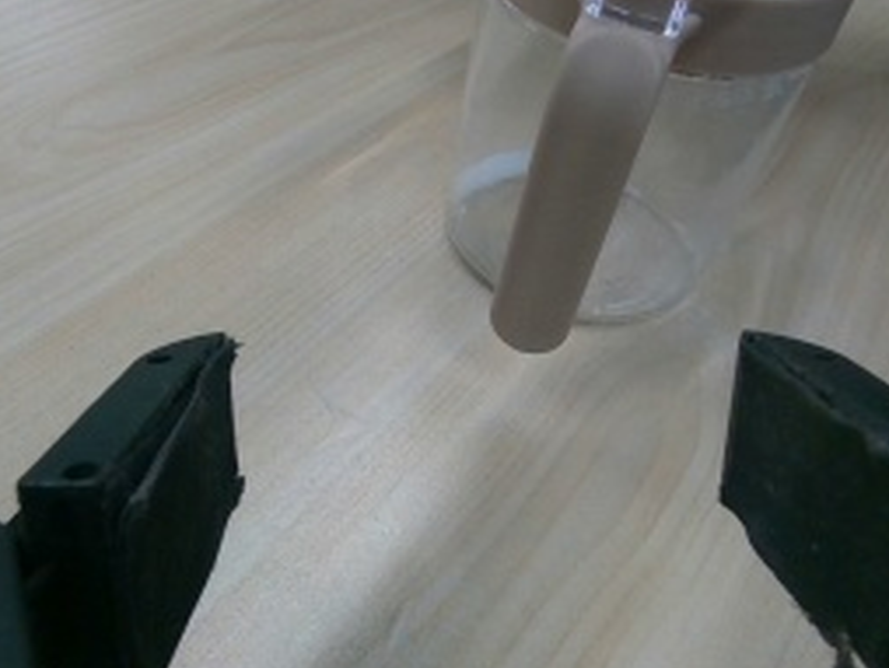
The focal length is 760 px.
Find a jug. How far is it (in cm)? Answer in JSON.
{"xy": [666, 5], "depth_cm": 13.0}
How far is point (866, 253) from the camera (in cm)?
24.6
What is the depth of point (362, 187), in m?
0.239
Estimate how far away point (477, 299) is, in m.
0.211
